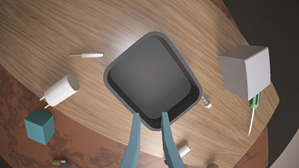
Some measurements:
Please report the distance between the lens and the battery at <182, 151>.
19.4 centimeters, roughly.

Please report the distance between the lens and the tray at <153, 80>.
16.4 centimeters, roughly.

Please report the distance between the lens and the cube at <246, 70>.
12.3 centimeters, roughly.

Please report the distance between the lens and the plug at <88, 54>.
13.9 centimeters, roughly.

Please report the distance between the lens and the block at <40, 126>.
12.5 centimeters, roughly.

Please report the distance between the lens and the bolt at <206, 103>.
18.1 centimeters, roughly.

